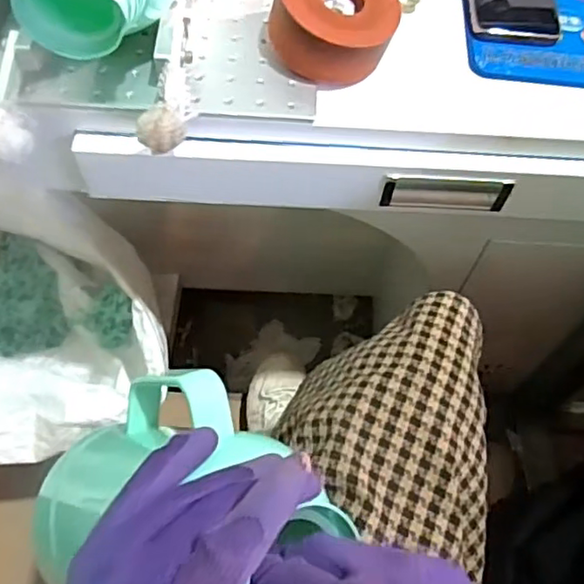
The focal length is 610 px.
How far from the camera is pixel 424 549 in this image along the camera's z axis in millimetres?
393

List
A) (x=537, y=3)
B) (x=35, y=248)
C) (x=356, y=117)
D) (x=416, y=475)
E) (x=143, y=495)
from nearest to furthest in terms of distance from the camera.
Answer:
(x=143, y=495) → (x=416, y=475) → (x=356, y=117) → (x=537, y=3) → (x=35, y=248)

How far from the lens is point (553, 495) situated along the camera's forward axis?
19.76 inches

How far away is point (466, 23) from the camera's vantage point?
52.6 centimetres

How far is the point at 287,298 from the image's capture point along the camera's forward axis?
3.911ft

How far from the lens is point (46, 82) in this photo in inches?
18.42

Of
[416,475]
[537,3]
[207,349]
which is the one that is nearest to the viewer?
[416,475]

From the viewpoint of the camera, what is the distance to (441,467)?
0.410 m

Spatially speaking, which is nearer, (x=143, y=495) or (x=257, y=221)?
(x=143, y=495)

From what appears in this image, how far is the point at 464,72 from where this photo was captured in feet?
1.654

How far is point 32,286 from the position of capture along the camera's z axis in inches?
38.90

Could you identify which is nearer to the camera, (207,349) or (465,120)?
(465,120)

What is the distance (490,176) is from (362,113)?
4.93 inches

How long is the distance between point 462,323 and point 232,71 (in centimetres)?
27.4

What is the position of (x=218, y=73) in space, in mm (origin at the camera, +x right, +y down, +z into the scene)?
(-59, -177, 483)

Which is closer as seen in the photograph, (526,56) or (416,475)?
(416,475)

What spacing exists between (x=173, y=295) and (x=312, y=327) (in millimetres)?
266

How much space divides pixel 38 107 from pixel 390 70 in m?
0.282

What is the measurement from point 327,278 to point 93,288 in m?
0.414

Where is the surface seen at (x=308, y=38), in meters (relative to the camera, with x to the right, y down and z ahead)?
(0.013, -0.198, 0.461)

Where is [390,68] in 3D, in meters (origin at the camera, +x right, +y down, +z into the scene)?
(0.083, -0.189, 0.499)

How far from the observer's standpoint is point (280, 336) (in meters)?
1.142

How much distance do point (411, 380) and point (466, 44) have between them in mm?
301
